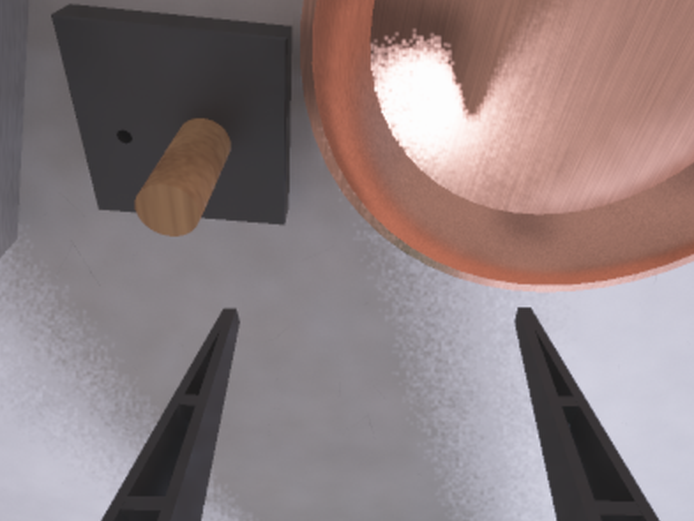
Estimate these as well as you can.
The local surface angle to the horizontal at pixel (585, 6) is 0 deg.
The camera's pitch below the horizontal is 49 deg.
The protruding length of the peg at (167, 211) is 4 cm.
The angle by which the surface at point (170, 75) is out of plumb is 90 deg.
